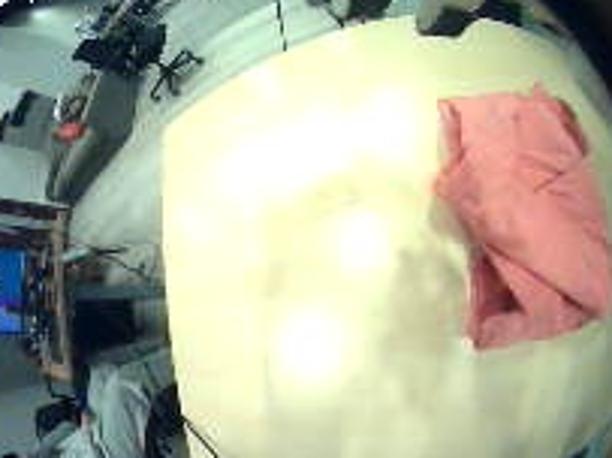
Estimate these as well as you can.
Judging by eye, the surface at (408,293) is 240 mm from the camera.
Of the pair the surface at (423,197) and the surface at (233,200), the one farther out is the surface at (233,200).
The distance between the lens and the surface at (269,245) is 308 mm.
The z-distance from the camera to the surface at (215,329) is 306 mm.
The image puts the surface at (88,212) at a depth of 2281 mm.
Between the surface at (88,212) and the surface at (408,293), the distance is 3721 mm.
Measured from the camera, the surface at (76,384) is 832 mm away.
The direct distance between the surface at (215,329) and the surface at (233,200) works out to 210 mm.
